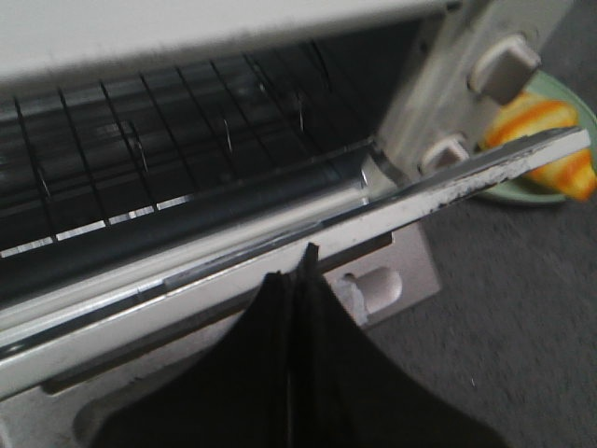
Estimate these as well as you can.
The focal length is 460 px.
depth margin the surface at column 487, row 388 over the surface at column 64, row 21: 16 centimeters
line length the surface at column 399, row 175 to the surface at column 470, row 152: 5 centimeters
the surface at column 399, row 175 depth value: 30 centimeters
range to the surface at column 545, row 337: 32 centimeters
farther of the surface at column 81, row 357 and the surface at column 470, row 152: the surface at column 470, row 152
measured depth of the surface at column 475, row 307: 32 centimeters
